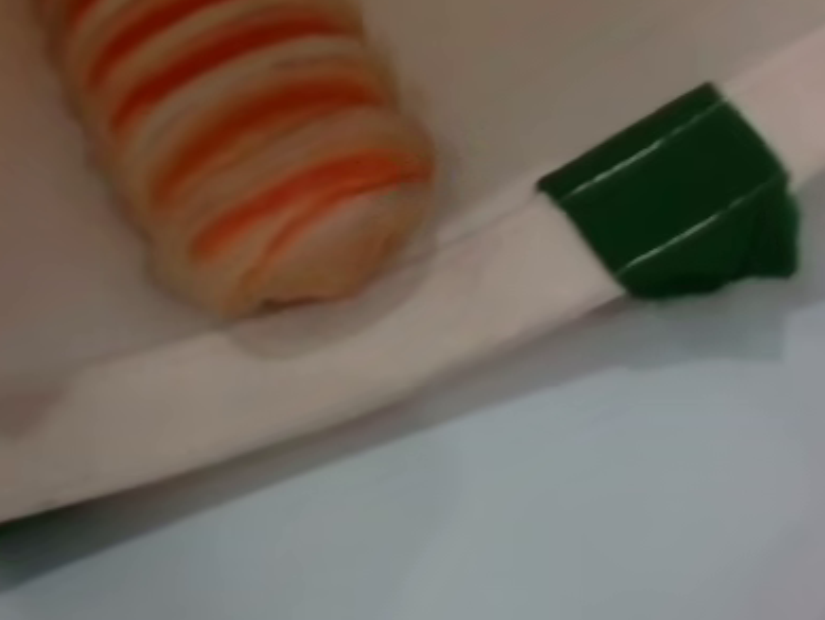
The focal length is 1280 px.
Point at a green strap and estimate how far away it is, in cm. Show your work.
Pixel: (681, 202)
Endpoints: (632, 126), (724, 283)
Span in pixels = sqrt((724 - 632)^2 + (283 - 126)^2) = 182 px
Actual span ≈ 3.5 cm
Depth = focal length * actual span / span in pixels = 1280 * 3.5 / 182 = 24.6 cm
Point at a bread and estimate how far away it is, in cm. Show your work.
Pixel: (253, 139)
Endpoints: (112, 177), (367, 43)
Span in pixels = sqrt((367 - 112)^2 + (177 - 43)^2) = 288 px
Actual span ≈ 5.6 cm
Depth = focal length * actual span / span in pixels = 1280 * 5.6 / 288 = 24.9 cm
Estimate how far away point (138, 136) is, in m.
0.25
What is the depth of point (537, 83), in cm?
27.0
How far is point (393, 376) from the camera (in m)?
0.25
